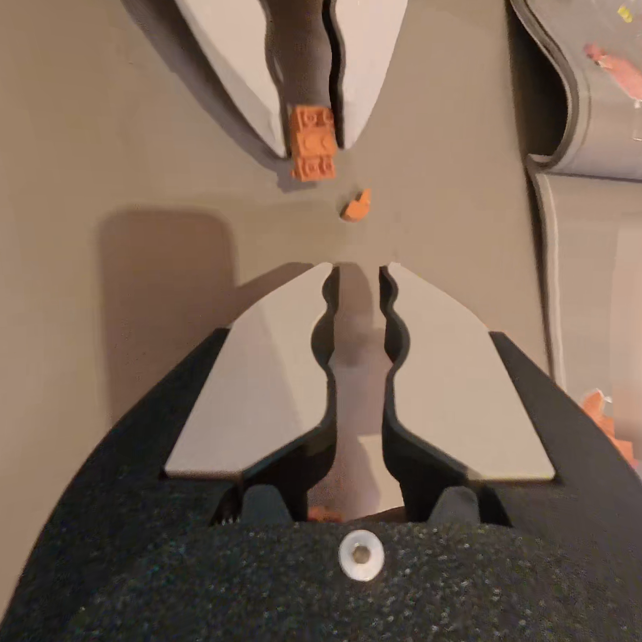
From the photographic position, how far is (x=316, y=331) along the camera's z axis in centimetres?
9.6

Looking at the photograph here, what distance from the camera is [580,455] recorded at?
64mm

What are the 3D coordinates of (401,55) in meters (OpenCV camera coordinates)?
(0.043, -0.140, 0.184)

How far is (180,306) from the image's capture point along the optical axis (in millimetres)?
159

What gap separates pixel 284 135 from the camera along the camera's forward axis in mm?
136

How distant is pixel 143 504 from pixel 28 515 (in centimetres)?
11.6

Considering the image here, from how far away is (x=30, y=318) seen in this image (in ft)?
0.492

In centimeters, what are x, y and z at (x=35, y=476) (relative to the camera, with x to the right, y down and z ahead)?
(-9.8, 5.3, 14.8)

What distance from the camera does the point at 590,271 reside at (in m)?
0.192

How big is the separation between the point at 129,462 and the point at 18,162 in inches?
5.61

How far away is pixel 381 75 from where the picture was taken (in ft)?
0.405

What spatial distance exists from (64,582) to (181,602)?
18 mm

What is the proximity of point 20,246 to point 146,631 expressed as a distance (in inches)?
5.91

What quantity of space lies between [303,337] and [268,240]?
86mm

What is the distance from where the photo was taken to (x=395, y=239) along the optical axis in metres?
0.178

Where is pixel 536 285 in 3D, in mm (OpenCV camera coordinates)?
(118, -20, 191)

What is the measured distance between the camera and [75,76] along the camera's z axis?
15.6 cm

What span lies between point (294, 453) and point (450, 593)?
0.032 metres
